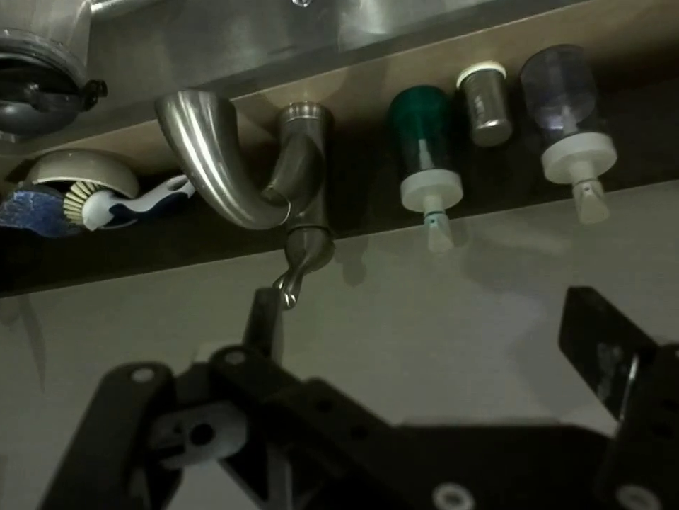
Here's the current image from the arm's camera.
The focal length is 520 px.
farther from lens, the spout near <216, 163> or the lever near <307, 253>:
the lever
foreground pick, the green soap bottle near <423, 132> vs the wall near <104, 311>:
the green soap bottle
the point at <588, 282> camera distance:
51.2 cm
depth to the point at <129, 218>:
66.5 cm
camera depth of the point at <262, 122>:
56.3 cm
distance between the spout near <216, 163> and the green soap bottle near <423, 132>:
25.3 cm
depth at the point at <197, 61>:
56.0 cm
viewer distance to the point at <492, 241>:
55.4 cm
